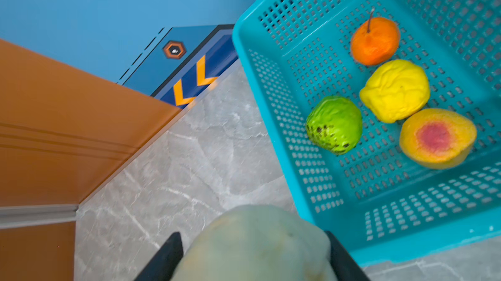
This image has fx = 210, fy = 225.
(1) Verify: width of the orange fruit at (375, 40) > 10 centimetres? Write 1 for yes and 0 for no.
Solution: 0
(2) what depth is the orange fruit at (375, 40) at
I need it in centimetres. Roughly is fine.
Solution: 29 centimetres, roughly.
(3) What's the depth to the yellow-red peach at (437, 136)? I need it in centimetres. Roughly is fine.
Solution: 22 centimetres from the camera.
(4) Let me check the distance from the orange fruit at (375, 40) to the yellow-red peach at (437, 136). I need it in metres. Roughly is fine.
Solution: Around 0.14 metres.
